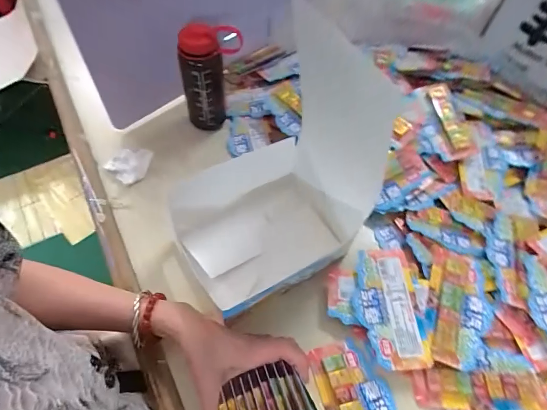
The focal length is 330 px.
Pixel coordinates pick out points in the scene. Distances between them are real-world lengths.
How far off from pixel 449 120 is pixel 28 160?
1439 mm

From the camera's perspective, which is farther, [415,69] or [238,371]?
[415,69]

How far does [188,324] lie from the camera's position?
362 mm

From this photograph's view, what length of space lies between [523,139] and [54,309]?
0.69 meters

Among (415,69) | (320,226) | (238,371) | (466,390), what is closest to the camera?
(238,371)

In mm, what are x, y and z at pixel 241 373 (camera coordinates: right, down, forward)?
(-33, 176, 349)

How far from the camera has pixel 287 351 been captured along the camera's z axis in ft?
1.14

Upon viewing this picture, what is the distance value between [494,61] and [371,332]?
1.947ft

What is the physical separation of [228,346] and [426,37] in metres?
0.69

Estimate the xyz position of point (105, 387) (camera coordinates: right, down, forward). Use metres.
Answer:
(-0.153, 0.166, 0.303)

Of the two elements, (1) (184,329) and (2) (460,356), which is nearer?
(1) (184,329)

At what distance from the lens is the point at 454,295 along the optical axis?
424 millimetres

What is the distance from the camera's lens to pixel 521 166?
53.0 centimetres

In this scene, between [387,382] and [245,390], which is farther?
[387,382]

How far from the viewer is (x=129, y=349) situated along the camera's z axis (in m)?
0.41

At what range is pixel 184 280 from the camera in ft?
1.55

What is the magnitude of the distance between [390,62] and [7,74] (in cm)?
134.7

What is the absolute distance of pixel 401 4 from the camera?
2.054ft

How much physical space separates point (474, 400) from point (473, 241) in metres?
0.21

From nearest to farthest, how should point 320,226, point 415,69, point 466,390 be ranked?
1. point 466,390
2. point 320,226
3. point 415,69

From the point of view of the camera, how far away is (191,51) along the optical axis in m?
0.47

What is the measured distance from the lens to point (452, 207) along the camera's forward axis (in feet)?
1.66

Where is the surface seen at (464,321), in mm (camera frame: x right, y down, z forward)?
(236, 144, 413)
